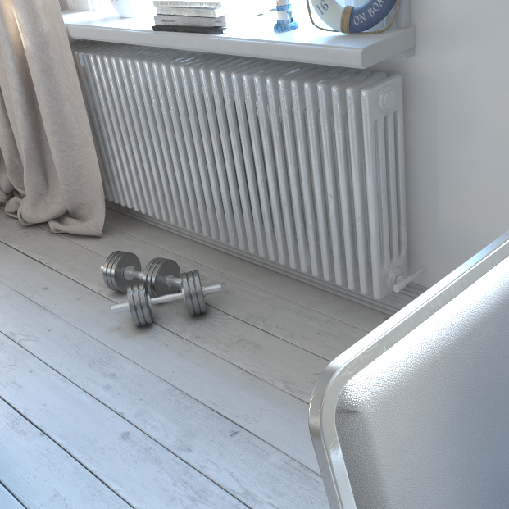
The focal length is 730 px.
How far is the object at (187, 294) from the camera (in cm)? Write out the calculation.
Endpoints: (111, 310), (221, 287)
Physical size ≈ 33.1 cm
Size in pixels = √((221 − 111)² + (310 − 287)²) = 112 px
Depth = focal length × physical size / size in pixels = 730 × 33.1 / 112 = 215.7 cm
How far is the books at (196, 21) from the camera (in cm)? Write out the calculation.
Endpoints: (156, 9), (276, 10)
Physical size ≈ 32.2 cm
Size in pixels = √((276 − 156)² + (10 − 9)²) = 120 px
Depth = focal length × physical size / size in pixels = 730 × 32.2 / 120 = 195.9 cm
